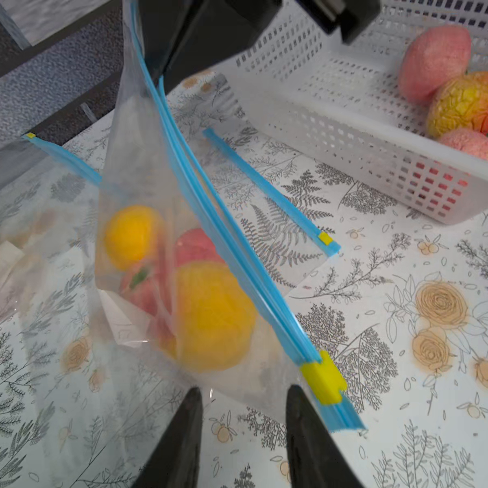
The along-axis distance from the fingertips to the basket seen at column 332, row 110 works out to 19 cm.
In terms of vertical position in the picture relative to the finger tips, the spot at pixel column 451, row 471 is further down.
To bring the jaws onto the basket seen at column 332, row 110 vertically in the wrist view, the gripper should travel 8 cm up.
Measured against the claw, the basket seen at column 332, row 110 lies right.
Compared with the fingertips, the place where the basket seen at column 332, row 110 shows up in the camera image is higher.
